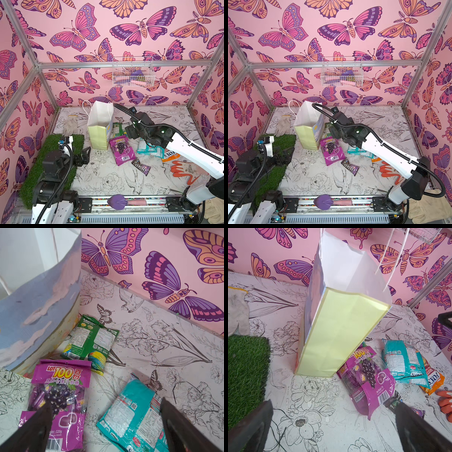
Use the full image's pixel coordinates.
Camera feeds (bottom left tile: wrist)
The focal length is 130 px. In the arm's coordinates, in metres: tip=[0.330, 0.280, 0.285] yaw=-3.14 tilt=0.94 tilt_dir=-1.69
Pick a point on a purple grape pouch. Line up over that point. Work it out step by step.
Purple grape pouch: at (60, 394)
Going straight down, the gripper lands at: (88, 406)
Gap right in the picture ≈ -0.067 m
Gap up in the picture ≈ 0.022 m
Picture right, in the arm's axes = (cos(yaw), sin(yaw)) = (cos(-3.14), sin(-3.14)) = (-1.000, -0.002)
Picture up, in the arm's axes = (-sin(yaw), cos(yaw)) = (0.002, -1.000)
Move = gap right × picture right + gap up × picture up = -0.067 × (-1.000, -0.002) + 0.022 × (0.002, -1.000) = (0.067, -0.022) m
Goal = tip + move = (0.330, 0.280) + (0.067, -0.022) = (0.397, 0.258) m
Distance to move = √(0.067² + (-0.022)²) = 0.071 m
Lined up before the move (within 0.02 m)? 0.071 ≥ 0.02, so no
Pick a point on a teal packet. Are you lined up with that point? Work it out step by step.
Teal packet: at (134, 414)
Going straight down, the gripper lands at: (88, 406)
Gap right in the picture ≈ 0.103 m
Gap up in the picture ≈ -0.017 m
Picture right, in the arm's axes = (cos(yaw), sin(yaw)) = (cos(-3.14), sin(-3.14)) = (-1.000, -0.002)
Picture up, in the arm's axes = (-sin(yaw), cos(yaw)) = (0.002, -1.000)
Move = gap right × picture right + gap up × picture up = 0.103 × (-1.000, -0.002) + (-0.017) × (0.002, -1.000) = (-0.103, 0.017) m
Goal = tip + move = (0.330, 0.280) + (-0.103, 0.017) = (0.227, 0.297) m
Distance to move = √((-0.103)² + 0.017²) = 0.104 m
Lined up (within 0.02 m)? 0.104 ≥ 0.02, so no
